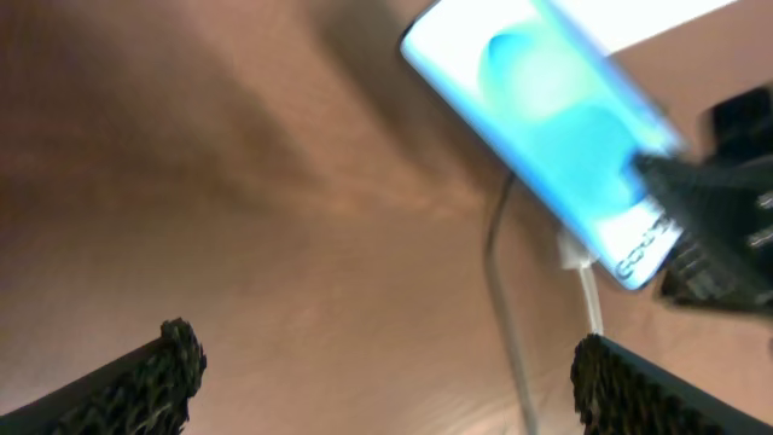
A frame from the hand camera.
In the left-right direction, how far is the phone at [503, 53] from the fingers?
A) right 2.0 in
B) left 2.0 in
A) right 2.0 in
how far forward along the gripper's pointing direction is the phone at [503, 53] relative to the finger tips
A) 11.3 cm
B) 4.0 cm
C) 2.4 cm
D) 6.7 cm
A) 11.3 cm
